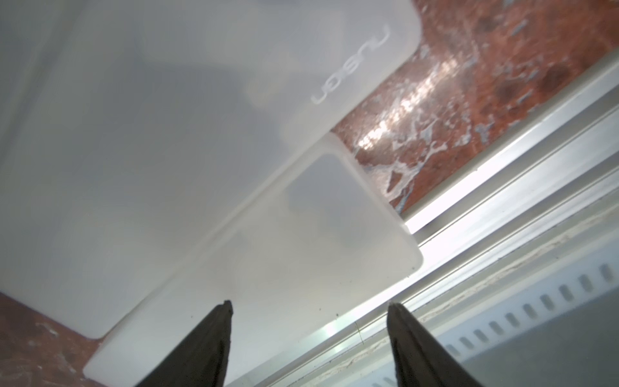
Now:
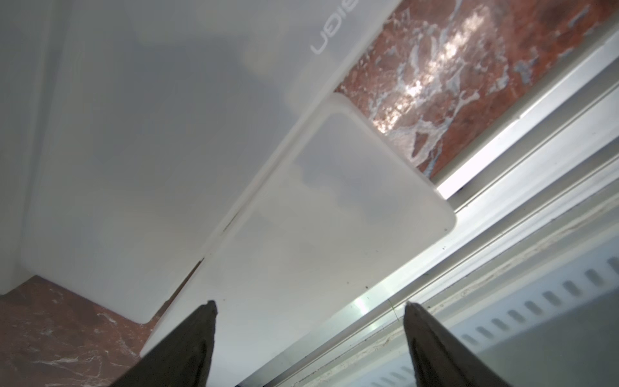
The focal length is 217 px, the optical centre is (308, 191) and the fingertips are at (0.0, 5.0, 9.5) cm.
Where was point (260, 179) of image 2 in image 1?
[247, 204]
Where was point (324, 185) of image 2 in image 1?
[308, 216]
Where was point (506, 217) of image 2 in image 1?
[462, 254]
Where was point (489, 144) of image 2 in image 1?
[452, 189]
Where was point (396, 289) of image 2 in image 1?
[363, 312]
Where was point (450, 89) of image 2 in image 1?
[423, 138]
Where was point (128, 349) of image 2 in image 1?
[67, 365]
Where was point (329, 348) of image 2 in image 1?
[292, 370]
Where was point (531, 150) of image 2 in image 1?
[485, 197]
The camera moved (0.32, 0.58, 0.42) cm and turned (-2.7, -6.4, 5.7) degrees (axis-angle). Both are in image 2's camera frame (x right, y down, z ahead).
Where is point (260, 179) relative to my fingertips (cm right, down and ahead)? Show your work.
Match in image 1: (247, 204)
Lens distortion: small, but non-square pixels can throw off triangulation
Depth ~ 7.9 cm
Right of the camera = (x - centre x) * depth / focal length = (260 - 308) * 7.9 / 217 = -1.7 cm
Down from the camera = (y - centre y) * depth / focal length = (179 - 191) * 7.9 / 217 = -0.4 cm
From the fingertips = (right, down, depth) - fingertips = (-1.7, -0.4, 7.9) - (0.0, 5.0, 9.5) = (-1.7, -5.4, -1.6) cm
Is that point where the fingertips would close? no
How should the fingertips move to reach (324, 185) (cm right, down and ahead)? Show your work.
Match in image 1: (308, 216)
Lens distortion: small, but non-square pixels can throw off triangulation
Depth ~ 7.9 cm
Right of the camera = (x - centre x) * depth / focal length = (324 - 308) * 7.9 / 217 = 0.6 cm
Down from the camera = (y - centre y) * depth / focal length = (185 - 191) * 7.9 / 217 = -0.2 cm
From the fingertips = (right, down, depth) - fingertips = (0.6, -0.2, 7.9) - (0.0, 5.0, 9.5) = (0.6, -5.2, -1.6) cm
Is that point where the fingertips would close? no
